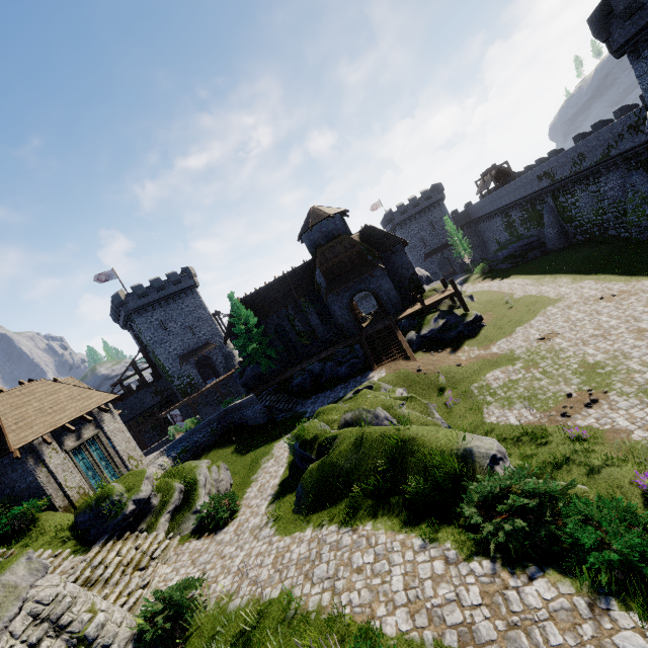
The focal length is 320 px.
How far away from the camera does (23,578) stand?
7.95 metres

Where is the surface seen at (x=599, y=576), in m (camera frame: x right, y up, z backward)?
(4.89, -4.48, -5.74)

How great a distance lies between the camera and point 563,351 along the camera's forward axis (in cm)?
1805

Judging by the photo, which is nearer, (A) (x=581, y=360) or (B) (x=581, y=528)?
(B) (x=581, y=528)

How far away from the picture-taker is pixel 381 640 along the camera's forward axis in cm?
636

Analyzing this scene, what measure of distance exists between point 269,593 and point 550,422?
12292 millimetres

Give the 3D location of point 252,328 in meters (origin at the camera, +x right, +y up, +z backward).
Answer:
(-7.18, -0.46, -32.59)

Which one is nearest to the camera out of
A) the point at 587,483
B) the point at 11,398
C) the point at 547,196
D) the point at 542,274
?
the point at 587,483

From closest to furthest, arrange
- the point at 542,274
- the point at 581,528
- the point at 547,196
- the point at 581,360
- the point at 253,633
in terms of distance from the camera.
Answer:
the point at 581,528 → the point at 253,633 → the point at 581,360 → the point at 542,274 → the point at 547,196

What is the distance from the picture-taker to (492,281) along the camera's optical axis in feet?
139

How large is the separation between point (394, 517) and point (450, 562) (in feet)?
7.17

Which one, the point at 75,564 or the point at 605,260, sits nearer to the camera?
the point at 75,564

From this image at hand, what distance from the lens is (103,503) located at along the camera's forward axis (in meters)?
14.4

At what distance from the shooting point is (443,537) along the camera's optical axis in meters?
8.04

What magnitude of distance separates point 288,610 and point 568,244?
4794 cm

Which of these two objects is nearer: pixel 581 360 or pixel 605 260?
pixel 581 360

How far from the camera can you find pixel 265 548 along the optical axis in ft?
35.5

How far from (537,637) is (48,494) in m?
20.9

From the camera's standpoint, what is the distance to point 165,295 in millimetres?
47188

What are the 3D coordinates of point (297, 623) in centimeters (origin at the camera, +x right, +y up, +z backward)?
(-62, -692, -750)

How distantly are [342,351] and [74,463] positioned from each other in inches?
765

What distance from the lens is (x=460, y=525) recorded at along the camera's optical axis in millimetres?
8289

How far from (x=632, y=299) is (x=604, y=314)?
1911mm
